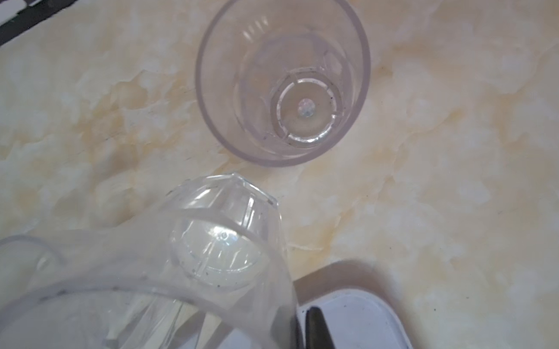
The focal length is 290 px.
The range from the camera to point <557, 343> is 179 millimeters.
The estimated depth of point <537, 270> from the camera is 181 millimeters.
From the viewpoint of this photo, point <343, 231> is 212 millimeters away.
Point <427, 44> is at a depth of 197 millimeters.
